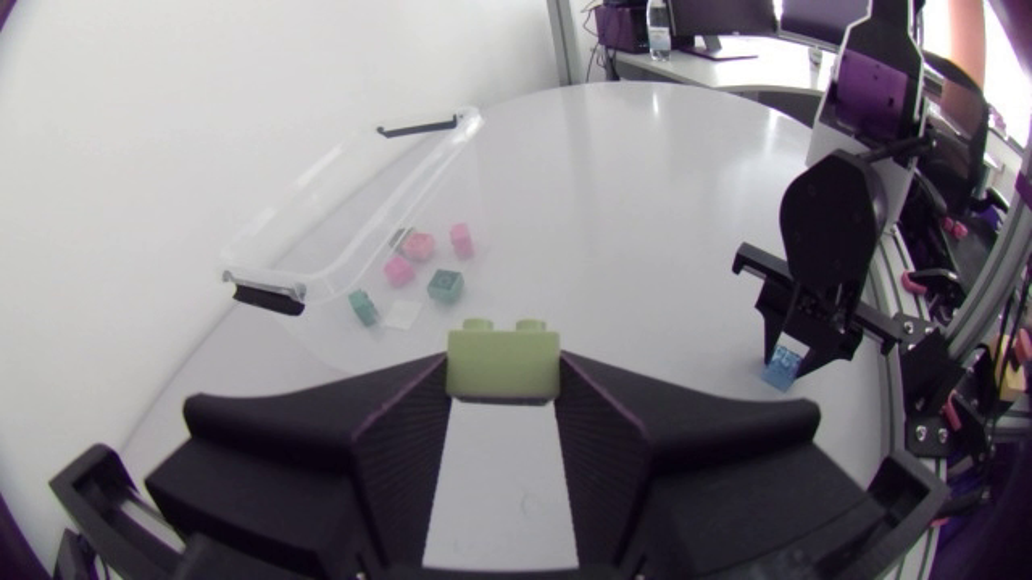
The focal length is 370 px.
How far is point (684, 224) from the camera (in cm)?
43.3
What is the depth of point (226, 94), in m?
0.420
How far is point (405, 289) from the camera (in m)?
0.327
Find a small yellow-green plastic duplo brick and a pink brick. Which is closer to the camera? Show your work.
Small yellow-green plastic duplo brick: at (503, 361), depth ~ 10.0 cm
Pink brick: at (399, 271), depth ~ 29.9 cm
Comparison: 10.0 < 29.9
Answer: small yellow-green plastic duplo brick
